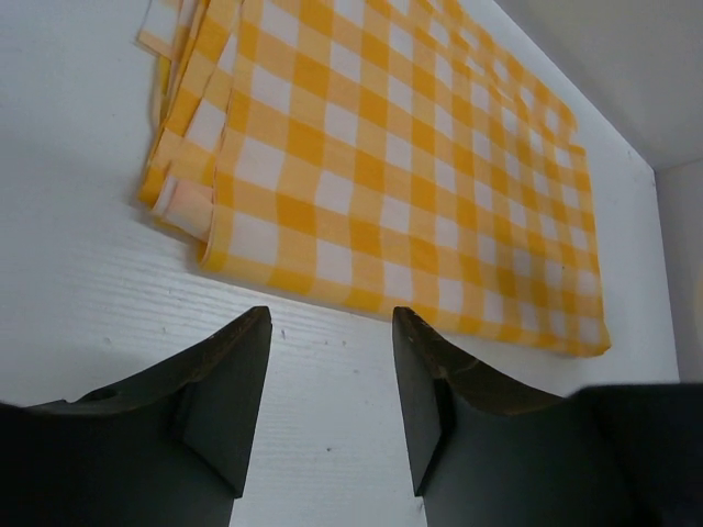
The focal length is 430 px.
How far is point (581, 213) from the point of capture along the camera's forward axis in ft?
1.578

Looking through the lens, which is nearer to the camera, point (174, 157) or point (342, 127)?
point (174, 157)

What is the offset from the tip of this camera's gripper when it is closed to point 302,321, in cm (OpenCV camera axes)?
(-2.5, 1.4, 10.5)

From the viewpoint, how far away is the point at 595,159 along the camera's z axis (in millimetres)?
588

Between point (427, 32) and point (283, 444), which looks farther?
point (427, 32)

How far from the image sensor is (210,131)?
228 mm

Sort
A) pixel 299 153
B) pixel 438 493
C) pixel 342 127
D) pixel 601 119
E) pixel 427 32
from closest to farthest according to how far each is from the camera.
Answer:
1. pixel 438 493
2. pixel 299 153
3. pixel 342 127
4. pixel 427 32
5. pixel 601 119

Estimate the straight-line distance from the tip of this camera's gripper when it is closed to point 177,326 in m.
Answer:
0.102

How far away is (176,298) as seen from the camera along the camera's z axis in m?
0.212

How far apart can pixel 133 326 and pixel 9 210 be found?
0.069 meters

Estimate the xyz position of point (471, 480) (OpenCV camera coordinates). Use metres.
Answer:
(0.018, 0.032, 0.064)

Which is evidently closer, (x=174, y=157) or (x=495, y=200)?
(x=174, y=157)

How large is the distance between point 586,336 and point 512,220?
146 mm

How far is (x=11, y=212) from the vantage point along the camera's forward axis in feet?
0.583

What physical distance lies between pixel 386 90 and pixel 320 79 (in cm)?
6.0

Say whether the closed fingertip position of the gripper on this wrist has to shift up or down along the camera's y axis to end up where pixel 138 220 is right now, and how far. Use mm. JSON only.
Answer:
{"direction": "up", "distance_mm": 40}

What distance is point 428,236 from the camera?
319 millimetres

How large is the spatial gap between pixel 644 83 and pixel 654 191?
0.706ft

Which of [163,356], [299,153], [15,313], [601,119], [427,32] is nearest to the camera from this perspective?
[15,313]

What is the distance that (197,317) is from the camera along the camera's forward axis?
0.217 metres

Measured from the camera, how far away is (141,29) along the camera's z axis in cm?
22.6

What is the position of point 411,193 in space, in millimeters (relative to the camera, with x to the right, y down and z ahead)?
(42, -56, 317)

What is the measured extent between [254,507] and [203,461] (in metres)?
0.164

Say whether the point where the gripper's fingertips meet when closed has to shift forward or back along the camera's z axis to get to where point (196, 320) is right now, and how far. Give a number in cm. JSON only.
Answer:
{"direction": "forward", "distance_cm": 6.7}

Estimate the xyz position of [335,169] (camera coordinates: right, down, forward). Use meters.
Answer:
(-0.012, -0.065, 0.278)

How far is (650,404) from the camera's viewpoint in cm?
3.4

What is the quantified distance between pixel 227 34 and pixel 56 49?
0.088 metres
